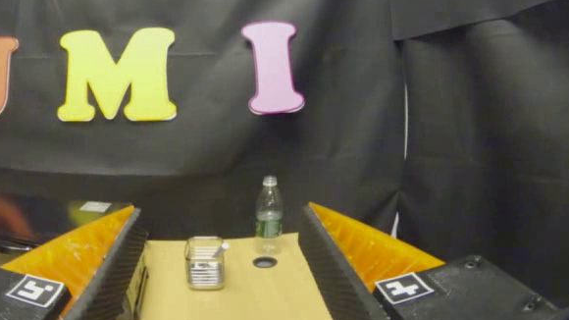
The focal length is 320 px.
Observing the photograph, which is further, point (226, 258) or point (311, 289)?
point (226, 258)

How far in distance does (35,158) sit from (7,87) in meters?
0.266

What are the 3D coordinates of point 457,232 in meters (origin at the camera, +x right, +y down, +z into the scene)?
(0.524, 0.273, 0.823)

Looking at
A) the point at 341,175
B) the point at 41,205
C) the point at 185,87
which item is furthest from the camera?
the point at 341,175

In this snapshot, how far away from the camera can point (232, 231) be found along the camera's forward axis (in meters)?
0.962

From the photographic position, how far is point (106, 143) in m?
0.791

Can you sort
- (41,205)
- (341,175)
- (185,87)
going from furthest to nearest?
(341,175) → (185,87) → (41,205)

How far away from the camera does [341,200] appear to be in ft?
3.322

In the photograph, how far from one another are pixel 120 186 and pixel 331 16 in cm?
88.9

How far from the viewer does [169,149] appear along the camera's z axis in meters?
0.848

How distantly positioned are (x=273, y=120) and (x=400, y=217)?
599 millimetres

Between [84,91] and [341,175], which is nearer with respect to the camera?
[84,91]

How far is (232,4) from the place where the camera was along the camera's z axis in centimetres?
82.7

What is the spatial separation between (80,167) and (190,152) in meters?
0.330

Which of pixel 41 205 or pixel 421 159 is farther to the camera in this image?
pixel 421 159

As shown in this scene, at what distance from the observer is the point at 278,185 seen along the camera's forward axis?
968 mm

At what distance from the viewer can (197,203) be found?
2.982 feet

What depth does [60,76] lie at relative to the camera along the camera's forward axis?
0.713 metres

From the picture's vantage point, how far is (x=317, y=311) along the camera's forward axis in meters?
0.512

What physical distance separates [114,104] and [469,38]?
3.341ft

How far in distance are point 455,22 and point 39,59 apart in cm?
122.8

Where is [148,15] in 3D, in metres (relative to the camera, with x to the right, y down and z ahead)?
(-0.392, -0.475, 0.771)

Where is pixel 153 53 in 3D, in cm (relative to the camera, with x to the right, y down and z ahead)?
(-37.0, -33.8, 79.4)
